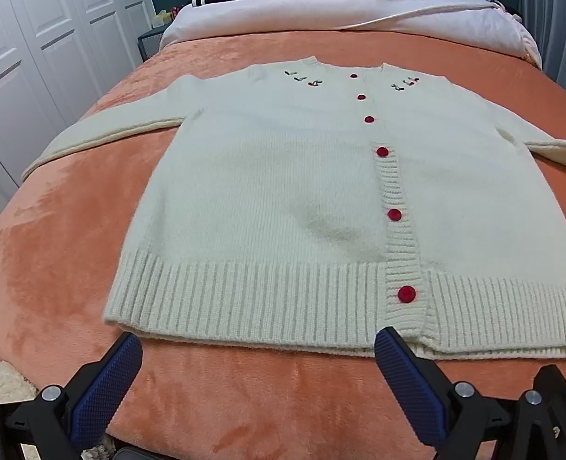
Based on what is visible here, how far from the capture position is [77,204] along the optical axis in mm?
290

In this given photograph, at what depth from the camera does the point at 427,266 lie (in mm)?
199

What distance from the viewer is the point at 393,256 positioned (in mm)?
205

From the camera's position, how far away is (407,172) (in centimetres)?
26.5

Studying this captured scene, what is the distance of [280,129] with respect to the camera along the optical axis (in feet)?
1.062

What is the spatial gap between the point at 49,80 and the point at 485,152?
59.04 inches

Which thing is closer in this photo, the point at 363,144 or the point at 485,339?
the point at 485,339

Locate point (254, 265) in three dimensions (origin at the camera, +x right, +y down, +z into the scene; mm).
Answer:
(-21, 26, 212)

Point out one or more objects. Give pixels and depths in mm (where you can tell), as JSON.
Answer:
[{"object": "cream knitted cardigan", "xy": [280, 205], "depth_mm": 246}, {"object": "orange bedspread", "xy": [53, 243], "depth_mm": 251}, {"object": "white duvet", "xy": [350, 6]}]

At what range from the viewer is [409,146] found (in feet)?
0.966

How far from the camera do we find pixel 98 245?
0.244 m

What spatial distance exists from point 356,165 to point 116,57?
174.0 centimetres

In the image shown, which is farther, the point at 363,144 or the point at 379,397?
the point at 363,144

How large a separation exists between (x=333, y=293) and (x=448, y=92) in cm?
44.0

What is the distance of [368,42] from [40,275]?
90.1 cm

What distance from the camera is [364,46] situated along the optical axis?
63.8cm

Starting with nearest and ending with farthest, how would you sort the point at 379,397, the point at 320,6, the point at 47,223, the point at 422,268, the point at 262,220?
the point at 379,397 → the point at 422,268 → the point at 262,220 → the point at 47,223 → the point at 320,6

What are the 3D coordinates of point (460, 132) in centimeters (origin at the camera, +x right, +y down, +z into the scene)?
(24.3, -13.5, 32.1)
